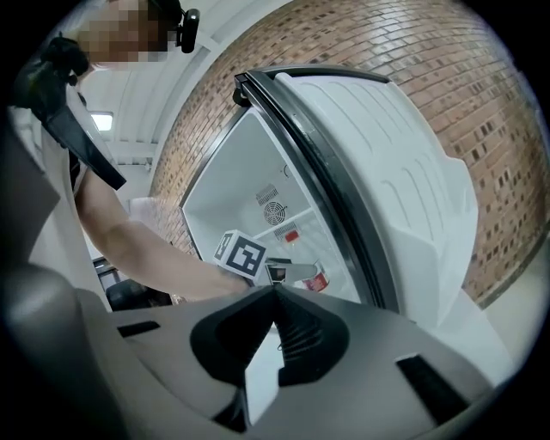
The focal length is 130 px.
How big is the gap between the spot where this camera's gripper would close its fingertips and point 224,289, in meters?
0.13

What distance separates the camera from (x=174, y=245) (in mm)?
1363

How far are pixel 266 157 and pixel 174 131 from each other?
1.43 metres

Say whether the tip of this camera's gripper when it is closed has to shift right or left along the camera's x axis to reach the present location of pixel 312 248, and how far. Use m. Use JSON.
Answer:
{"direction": "right", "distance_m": 0.135}

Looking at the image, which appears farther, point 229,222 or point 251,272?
point 229,222

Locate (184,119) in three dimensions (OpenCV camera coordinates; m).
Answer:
(-0.813, -0.948, 0.906)

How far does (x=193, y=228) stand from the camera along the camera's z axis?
0.38m

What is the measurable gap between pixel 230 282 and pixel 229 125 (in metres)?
0.28

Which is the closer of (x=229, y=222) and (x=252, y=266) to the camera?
(x=252, y=266)

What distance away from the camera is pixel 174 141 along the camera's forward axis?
103.6 centimetres

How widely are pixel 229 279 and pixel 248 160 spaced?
28.4 cm

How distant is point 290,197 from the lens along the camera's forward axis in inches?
15.11

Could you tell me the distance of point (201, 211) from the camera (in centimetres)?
41.6

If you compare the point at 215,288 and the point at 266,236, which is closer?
the point at 215,288

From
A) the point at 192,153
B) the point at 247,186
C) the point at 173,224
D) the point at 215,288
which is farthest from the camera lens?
the point at 173,224

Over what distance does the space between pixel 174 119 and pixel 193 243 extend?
1.56 metres

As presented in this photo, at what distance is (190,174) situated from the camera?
933mm

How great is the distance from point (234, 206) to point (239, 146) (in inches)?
10.97

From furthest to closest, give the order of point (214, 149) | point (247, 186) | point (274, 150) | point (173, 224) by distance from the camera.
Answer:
point (173, 224)
point (247, 186)
point (274, 150)
point (214, 149)

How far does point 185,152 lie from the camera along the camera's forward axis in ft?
3.08

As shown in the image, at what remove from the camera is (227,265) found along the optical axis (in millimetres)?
185

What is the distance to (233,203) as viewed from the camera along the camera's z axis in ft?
1.61

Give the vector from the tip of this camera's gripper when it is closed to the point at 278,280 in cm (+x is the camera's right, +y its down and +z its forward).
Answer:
(2.1, 5.4, 10.8)

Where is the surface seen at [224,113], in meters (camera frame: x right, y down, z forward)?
(-0.290, -0.677, 0.663)

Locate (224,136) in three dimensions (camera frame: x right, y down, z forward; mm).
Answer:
(-90, -166, 223)

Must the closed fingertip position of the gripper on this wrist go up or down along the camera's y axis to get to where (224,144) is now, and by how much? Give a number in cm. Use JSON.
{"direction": "up", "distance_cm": 20.9}

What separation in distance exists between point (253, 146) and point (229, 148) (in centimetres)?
5.9
